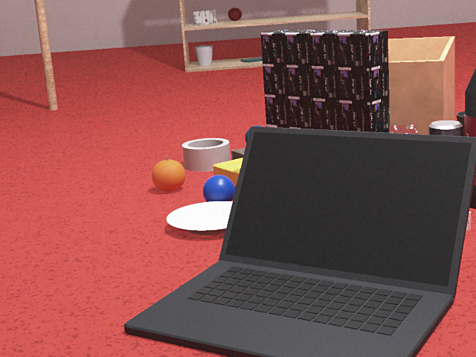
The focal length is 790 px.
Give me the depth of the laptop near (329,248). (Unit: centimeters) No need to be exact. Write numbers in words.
one hundred three centimetres
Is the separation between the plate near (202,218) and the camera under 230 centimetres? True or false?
true
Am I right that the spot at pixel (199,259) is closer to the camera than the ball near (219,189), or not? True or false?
true
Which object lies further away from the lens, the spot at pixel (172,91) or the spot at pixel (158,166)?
the spot at pixel (172,91)
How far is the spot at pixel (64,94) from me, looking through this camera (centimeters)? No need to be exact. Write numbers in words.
two hundred eighty-four centimetres
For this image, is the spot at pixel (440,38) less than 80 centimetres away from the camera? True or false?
false
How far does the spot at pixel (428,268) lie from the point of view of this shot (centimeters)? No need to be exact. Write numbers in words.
ninety-six centimetres
